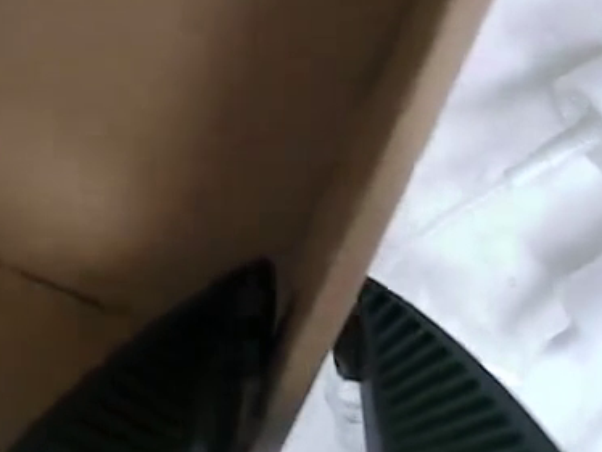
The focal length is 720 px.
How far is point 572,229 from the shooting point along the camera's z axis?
157 mm

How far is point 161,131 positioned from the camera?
14.3cm

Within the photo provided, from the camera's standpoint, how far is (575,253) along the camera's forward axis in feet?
0.522

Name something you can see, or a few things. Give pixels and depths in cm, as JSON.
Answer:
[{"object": "cardboard box", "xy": [39, 36], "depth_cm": 13.8}]

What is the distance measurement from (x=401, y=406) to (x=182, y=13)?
81mm

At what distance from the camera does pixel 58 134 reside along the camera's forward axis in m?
0.145

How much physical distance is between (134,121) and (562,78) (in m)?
0.086

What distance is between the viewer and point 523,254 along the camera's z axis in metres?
0.160

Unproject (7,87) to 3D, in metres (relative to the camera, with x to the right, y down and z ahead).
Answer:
(-0.057, -0.027, 0.142)

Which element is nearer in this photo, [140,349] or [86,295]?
[140,349]

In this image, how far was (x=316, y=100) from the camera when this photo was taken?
138 mm

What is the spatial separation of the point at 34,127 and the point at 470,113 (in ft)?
0.288

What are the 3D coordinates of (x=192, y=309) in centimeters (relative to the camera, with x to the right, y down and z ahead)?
(-1.8, 1.4, 12.4)

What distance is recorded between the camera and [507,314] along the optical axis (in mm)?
165

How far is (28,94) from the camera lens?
14.2cm

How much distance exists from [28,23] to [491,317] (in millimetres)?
115
